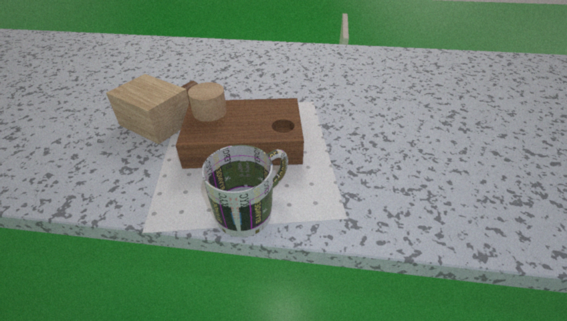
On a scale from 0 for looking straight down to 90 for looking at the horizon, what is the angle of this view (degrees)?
48
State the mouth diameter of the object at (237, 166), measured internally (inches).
2.9
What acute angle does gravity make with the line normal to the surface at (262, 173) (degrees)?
88
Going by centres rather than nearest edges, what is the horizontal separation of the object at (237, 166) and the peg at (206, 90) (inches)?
7.1
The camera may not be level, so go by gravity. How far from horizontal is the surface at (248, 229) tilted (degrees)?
85
